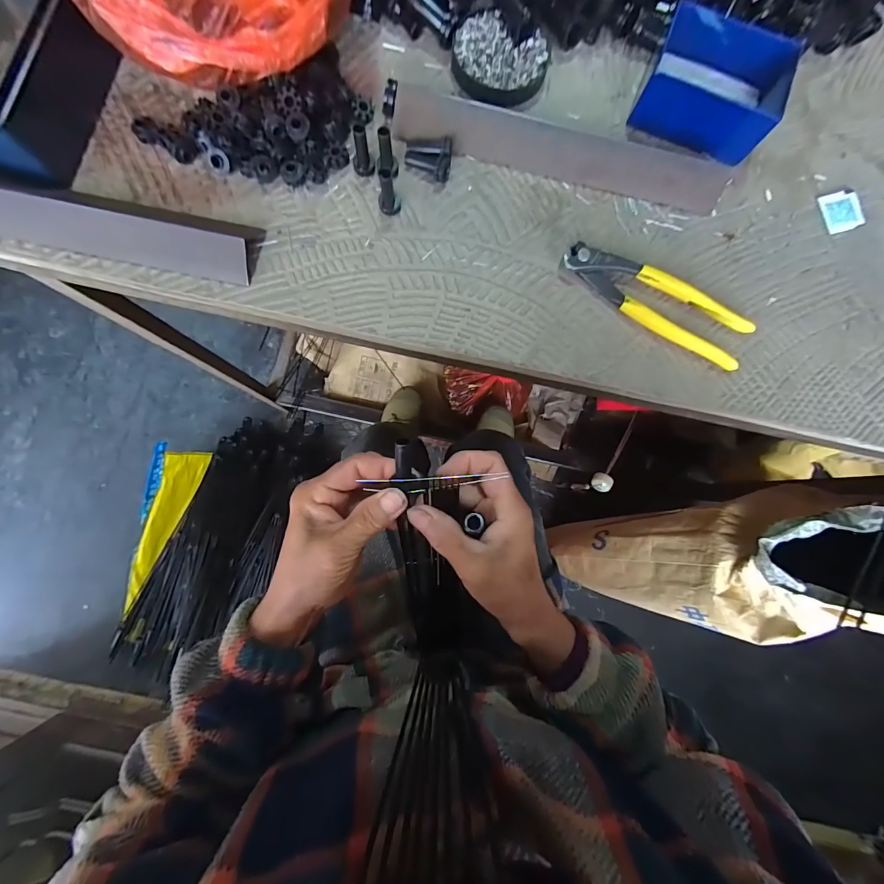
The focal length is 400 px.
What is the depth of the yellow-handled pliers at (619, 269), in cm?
32.8
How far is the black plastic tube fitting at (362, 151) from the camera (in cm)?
31.6
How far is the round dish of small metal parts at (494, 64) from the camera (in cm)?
34.4
